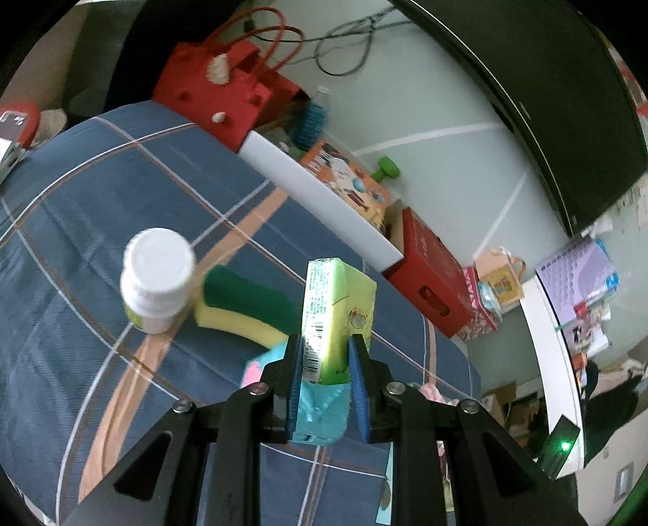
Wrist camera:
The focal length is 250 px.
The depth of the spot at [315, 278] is 0.126 m.
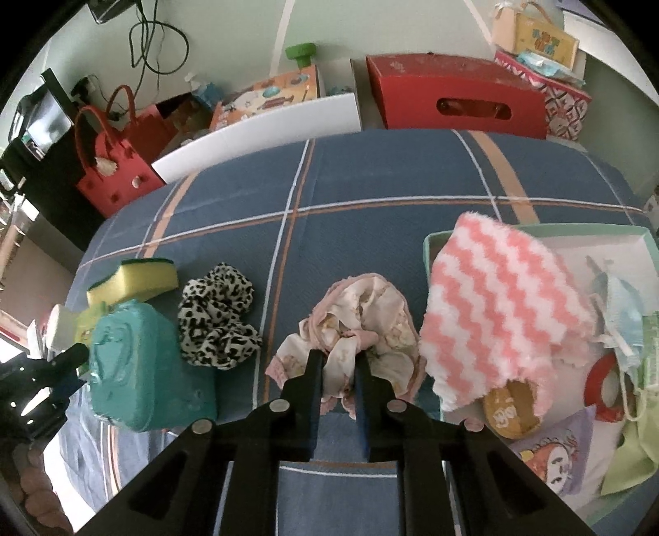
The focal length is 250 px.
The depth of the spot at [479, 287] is 0.116 m.
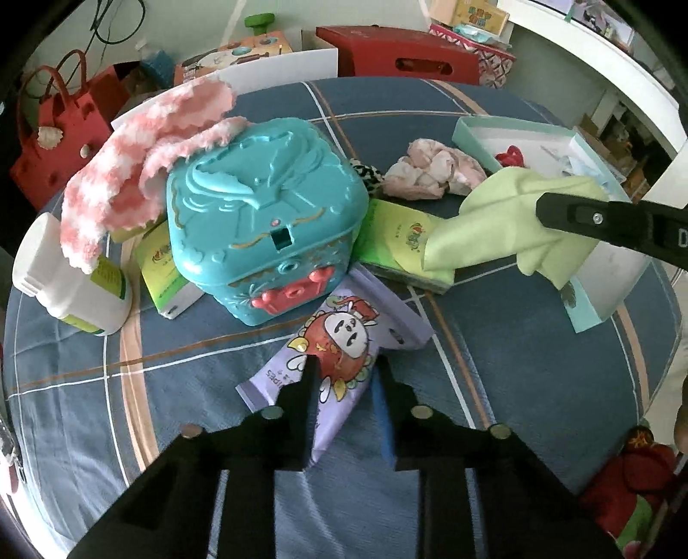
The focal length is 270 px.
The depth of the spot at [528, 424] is 0.129 m.
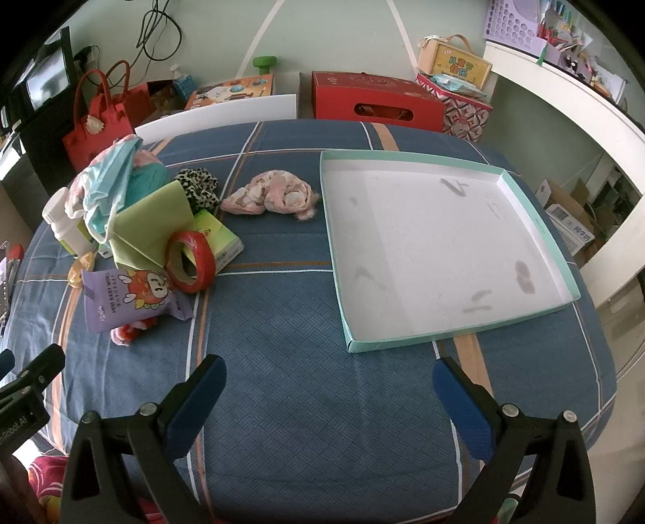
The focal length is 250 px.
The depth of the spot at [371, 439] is 0.150 m.
